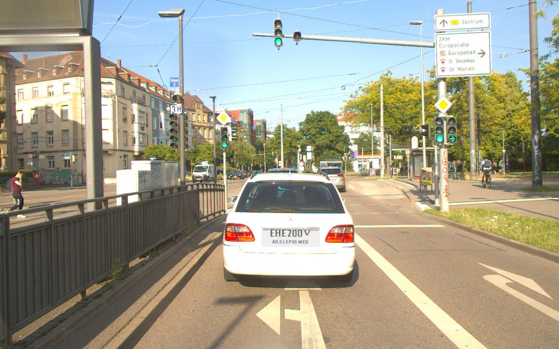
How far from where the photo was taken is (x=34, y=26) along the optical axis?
572 cm

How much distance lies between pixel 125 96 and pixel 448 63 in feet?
223

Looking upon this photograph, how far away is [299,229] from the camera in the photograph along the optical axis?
5909 millimetres

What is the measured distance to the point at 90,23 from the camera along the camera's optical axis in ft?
19.5

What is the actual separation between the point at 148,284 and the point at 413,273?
3.90 metres

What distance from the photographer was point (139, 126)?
79372 mm

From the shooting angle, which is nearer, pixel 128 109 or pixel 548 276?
pixel 548 276

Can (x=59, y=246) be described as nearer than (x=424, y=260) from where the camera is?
Yes

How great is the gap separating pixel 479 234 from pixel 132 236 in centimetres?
862

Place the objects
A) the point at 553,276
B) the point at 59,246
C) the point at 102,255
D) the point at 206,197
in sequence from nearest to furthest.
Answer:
the point at 59,246 < the point at 102,255 < the point at 553,276 < the point at 206,197

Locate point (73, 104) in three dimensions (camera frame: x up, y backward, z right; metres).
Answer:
(9.31, -71.26, -28.62)

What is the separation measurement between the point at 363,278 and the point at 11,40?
5037 mm

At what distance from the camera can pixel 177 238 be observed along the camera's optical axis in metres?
9.84

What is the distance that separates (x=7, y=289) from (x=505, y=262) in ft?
24.3

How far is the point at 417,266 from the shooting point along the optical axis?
8.20 metres

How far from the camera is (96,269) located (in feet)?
17.7

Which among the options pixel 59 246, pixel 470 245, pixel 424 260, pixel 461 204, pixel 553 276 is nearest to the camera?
pixel 59 246

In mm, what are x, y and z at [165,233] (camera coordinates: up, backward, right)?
(-957, -8650, -1930)

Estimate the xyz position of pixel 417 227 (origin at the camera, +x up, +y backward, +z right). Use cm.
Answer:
(-133, -1322, 361)

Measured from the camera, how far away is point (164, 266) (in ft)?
24.4

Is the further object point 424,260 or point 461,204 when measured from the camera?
point 461,204

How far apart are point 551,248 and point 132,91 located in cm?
7733

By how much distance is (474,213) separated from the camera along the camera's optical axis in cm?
1516
